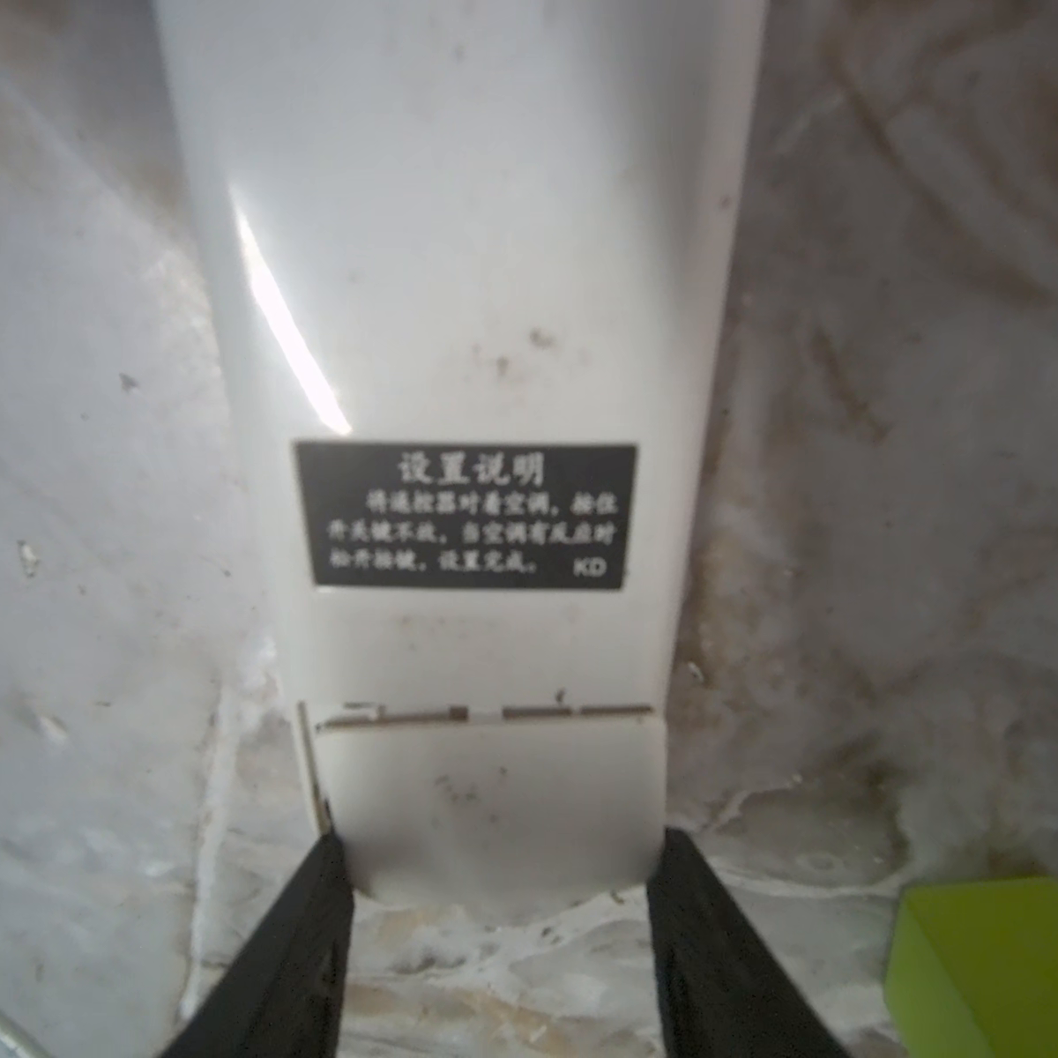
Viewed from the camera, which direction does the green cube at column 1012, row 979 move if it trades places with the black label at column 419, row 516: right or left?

left

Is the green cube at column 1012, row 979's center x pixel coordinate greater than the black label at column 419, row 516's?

yes

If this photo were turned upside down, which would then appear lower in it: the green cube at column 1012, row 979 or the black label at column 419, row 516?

the black label

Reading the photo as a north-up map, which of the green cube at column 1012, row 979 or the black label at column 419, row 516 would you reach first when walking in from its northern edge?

the black label

